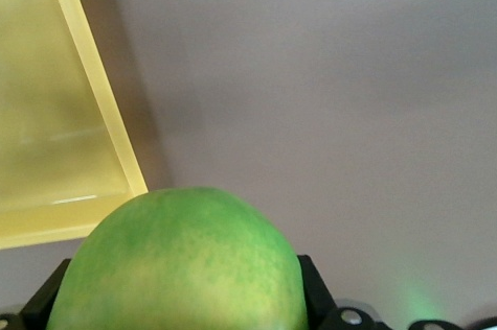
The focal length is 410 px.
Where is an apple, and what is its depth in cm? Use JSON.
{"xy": [184, 281], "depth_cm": 9.9}
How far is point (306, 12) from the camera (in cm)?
30.5
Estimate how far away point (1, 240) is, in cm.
38.9
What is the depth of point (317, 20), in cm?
30.8
